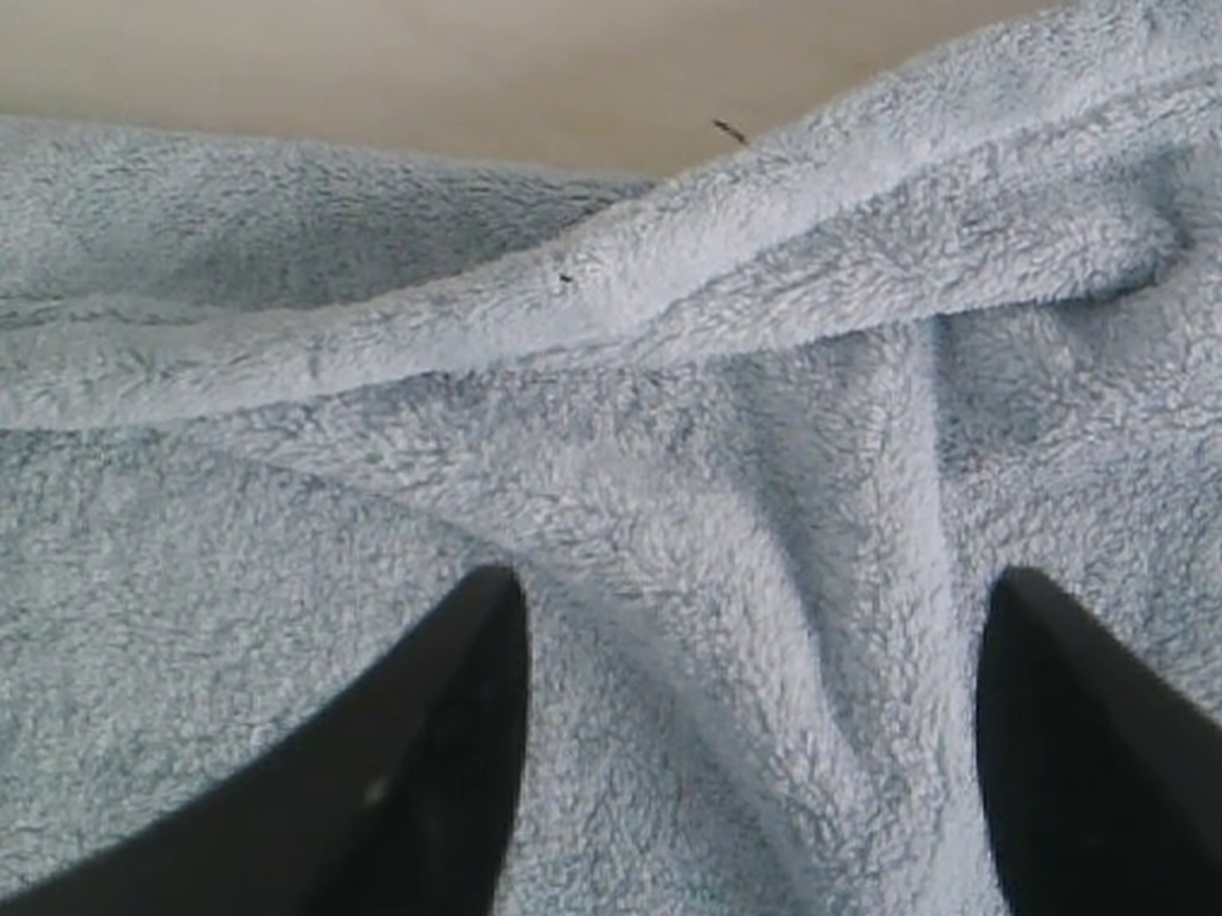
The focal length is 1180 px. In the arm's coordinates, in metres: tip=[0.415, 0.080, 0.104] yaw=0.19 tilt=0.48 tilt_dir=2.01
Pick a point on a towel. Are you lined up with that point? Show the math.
Towel: pixel (1141, 297)
Spot straight below the gripper: (821, 573)
Offset right in the picture ≈ 0.059 m
Offset up in the picture ≈ 0.053 m
Picture right, in the arm's axes = (cos(yaw), sin(yaw)) = (cos(0.19), sin(0.19)) = (0.982, 0.189)
Picture up, in the arm's axes = (-sin(yaw), cos(yaw)) = (-0.189, 0.982)
Move = offset right × picture right + offset up × picture up = 0.059 × (0.982, 0.189) + 0.053 × (-0.189, 0.982) = (0.048, 0.063) m
New position = tip + move = (0.415, 0.080) + (0.048, 0.063) = (0.463, 0.143) m
Distance to move = √(0.048² + 0.063²) = 0.079 m
Lined up (within 0.02 m)? 0.079 ≥ 0.02, so no
